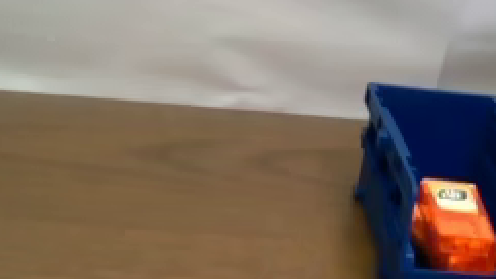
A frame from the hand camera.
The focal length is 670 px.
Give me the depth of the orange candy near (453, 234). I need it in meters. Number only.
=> 0.388
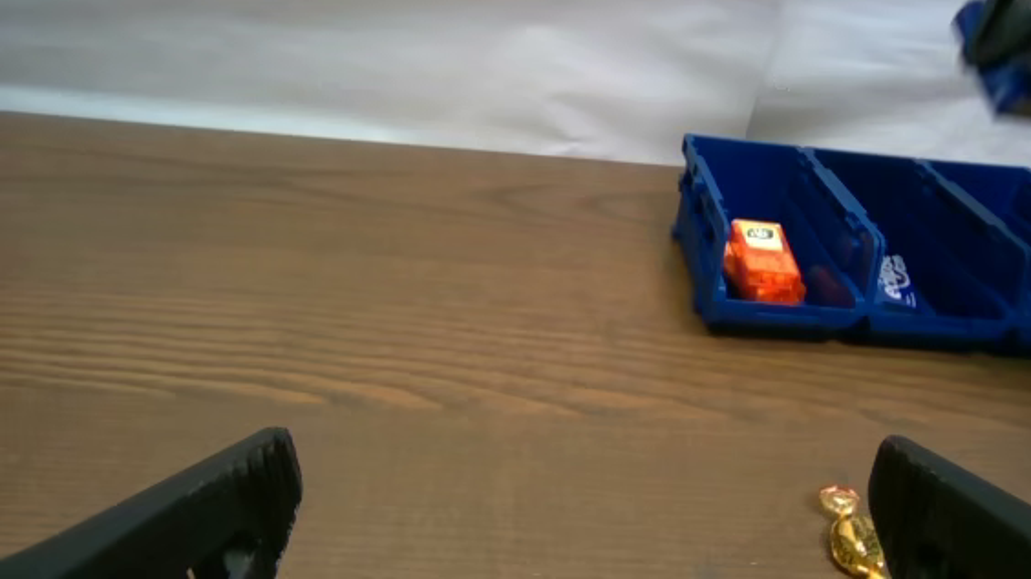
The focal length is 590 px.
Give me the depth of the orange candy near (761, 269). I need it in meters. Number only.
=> 0.388
